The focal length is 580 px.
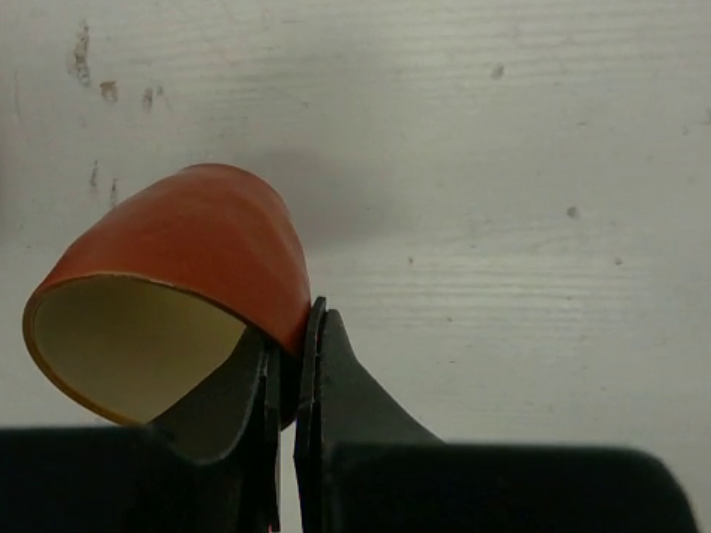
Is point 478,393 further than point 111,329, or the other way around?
point 478,393

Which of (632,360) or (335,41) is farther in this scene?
(632,360)

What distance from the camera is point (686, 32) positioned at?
19.2 cm

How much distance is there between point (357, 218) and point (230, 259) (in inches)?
3.90

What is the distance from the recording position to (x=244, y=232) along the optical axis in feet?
0.416

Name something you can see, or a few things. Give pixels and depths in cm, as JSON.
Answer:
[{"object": "plain orange cup", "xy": [178, 266], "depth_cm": 11.1}]

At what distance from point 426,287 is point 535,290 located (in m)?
0.041

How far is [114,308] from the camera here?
143 mm

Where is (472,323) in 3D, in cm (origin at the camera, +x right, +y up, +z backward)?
(4.5, -2.1, -22.6)

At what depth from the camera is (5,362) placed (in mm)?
231

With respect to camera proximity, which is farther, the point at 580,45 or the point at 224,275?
the point at 580,45

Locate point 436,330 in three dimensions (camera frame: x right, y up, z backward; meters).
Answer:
(0.031, -0.024, -0.227)

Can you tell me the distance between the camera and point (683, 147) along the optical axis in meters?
0.204

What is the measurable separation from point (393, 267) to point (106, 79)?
122 mm

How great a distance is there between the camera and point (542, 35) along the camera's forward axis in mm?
192

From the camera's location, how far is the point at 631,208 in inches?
8.32

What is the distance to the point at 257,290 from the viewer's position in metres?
0.118

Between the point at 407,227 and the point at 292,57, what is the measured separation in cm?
7.2
